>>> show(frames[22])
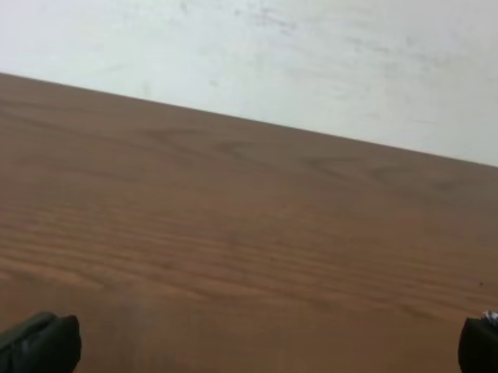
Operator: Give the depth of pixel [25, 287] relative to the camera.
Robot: 0.295m
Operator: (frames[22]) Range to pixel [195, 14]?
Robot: 0.535m
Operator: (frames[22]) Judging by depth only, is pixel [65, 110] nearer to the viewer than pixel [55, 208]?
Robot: nope
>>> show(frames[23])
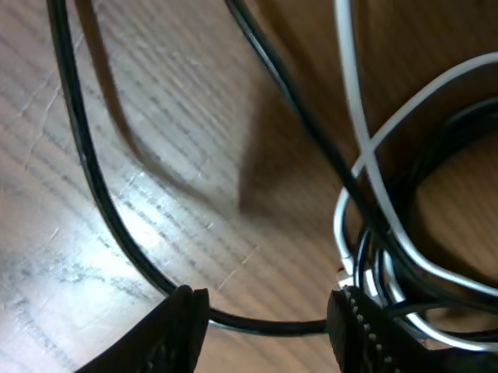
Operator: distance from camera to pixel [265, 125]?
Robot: 0.110m
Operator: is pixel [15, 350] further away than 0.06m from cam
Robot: yep
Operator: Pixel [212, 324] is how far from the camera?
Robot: 0.143m
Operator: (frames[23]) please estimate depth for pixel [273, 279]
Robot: 0.135m
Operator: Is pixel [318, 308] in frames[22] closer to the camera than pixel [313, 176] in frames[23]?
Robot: nope
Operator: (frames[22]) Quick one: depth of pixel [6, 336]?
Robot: 0.081m
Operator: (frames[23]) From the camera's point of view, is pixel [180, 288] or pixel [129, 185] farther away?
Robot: pixel [129, 185]
